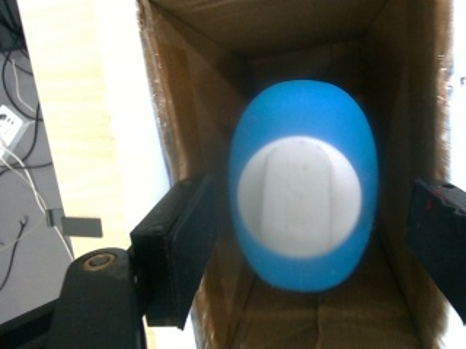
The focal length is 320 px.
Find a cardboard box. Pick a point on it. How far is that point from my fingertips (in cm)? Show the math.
Where the fingertips would meet: pixel (306, 196), depth ≈ 11.4 cm
Cardboard box: pixel (229, 47), depth ≈ 18.8 cm
Forward = object depth − fingertip depth = 18.8 − 11.4 = 7.4 cm
Right of the fingertips ≈ -4.0 cm
Down from the fingertips ≈ -8.4 cm
Straight-line distance = √(forward² + right² + down²) = √(7.4² + (-4.0)² + (-8.4)²) = 11.9 cm
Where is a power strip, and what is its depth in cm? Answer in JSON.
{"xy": [8, 127], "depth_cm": 106.2}
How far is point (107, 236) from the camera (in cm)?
34.2
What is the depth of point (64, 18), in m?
0.295
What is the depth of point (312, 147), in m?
0.093
